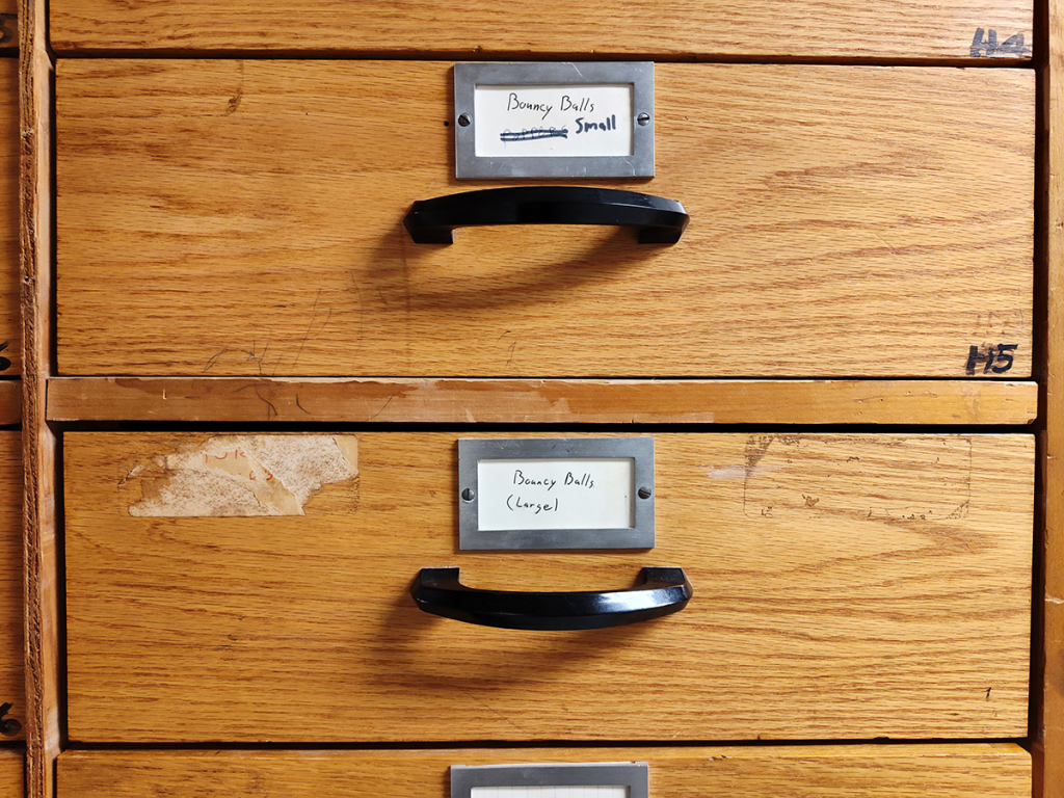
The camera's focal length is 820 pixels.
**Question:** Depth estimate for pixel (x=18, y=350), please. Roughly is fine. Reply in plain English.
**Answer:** The depth of pixel (x=18, y=350) is 326 millimeters.

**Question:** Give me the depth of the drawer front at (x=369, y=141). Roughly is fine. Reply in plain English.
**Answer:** The drawer front at (x=369, y=141) appears at a camera distance of 323 millimeters.

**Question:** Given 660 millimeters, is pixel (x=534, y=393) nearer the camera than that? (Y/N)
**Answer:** Y

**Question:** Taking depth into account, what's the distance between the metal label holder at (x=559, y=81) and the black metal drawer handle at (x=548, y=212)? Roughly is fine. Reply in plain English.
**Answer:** Between the metal label holder at (x=559, y=81) and the black metal drawer handle at (x=548, y=212), the distance is 60 millimeters.

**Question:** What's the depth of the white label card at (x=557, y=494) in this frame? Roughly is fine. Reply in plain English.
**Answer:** In camera coordinates, the white label card at (x=557, y=494) has a depth of 327 millimeters.

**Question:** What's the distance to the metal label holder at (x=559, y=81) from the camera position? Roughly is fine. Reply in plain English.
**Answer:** Relative to the camera, the metal label holder at (x=559, y=81) sits at a depth of 322 millimeters.

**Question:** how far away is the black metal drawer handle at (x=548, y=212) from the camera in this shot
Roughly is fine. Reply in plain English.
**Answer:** From the viewpoint of this photo, the black metal drawer handle at (x=548, y=212) is 300 millimeters away.

